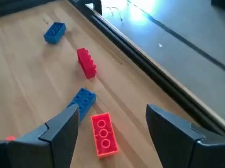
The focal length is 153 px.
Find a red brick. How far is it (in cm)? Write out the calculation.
Pixel: (86, 63)
Endpoints: (78, 48), (94, 77)
Span in pixels = √((94 − 78)² + (77 − 48)²) = 33 px
Real span ≈ 7.6 cm
Depth = focal length × real span ÷ span in pixels = 153 × 7.6 ÷ 33 = 35.2 cm
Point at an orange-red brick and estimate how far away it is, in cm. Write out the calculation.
Pixel: (104, 134)
Endpoints: (100, 114), (108, 155)
Span in pixels = √((108 − 100)² + (155 − 114)²) = 42 px
Real span ≈ 6.6 cm
Depth = focal length × real span ÷ span in pixels = 153 × 6.6 ÷ 42 = 24.0 cm
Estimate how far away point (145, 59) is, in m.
0.346
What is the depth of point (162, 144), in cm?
8.4
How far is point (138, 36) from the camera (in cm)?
174.9
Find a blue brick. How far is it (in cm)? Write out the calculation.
Pixel: (82, 102)
Endpoints: (74, 97), (90, 109)
Span in pixels = √((90 − 74)² + (109 − 97)²) = 20 px
Real span ≈ 3.6 cm
Depth = focal length × real span ÷ span in pixels = 153 × 3.6 ÷ 20 = 27.5 cm
